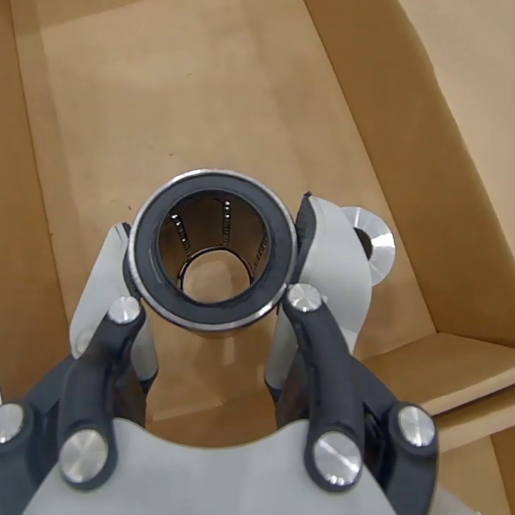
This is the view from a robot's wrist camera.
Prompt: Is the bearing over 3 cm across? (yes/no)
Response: yes

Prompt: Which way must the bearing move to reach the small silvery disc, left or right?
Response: right

